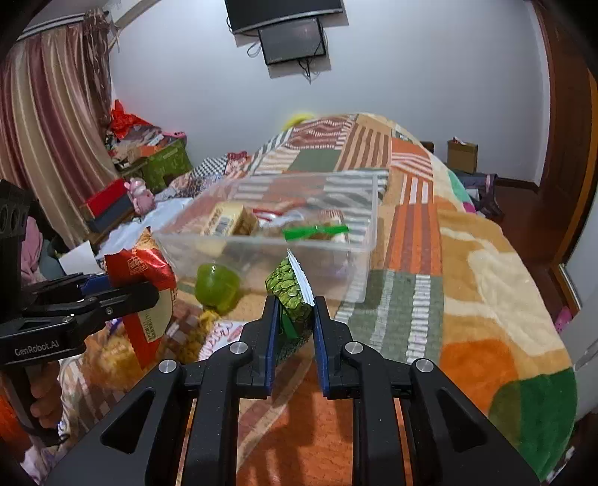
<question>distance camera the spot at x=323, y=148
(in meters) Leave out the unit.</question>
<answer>0.55</answer>
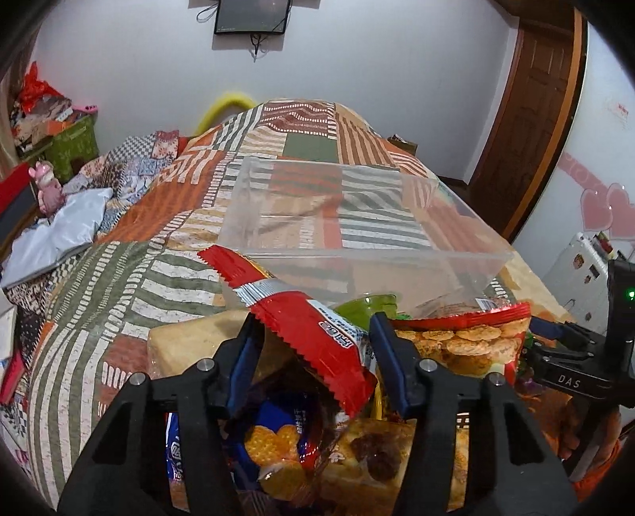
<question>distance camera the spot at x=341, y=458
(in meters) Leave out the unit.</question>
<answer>0.08</answer>
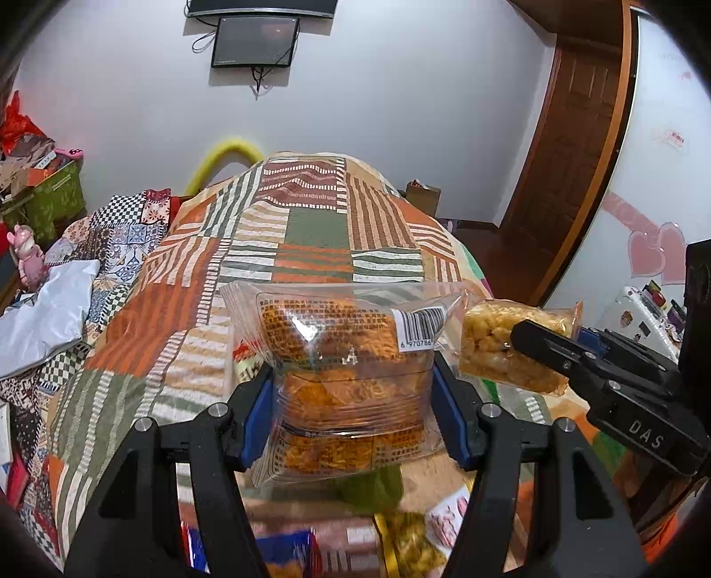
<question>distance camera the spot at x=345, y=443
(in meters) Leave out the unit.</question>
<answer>0.08</answer>
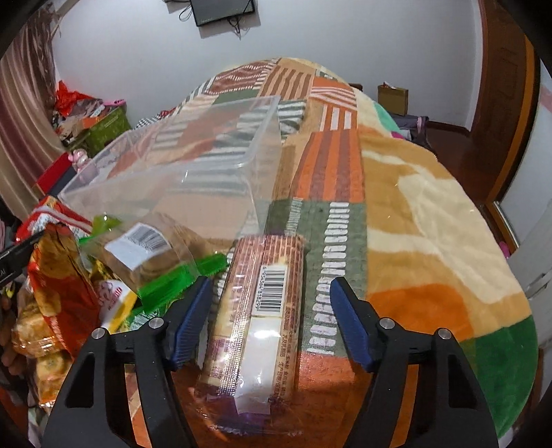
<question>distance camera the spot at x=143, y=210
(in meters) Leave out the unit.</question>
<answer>0.16</answer>
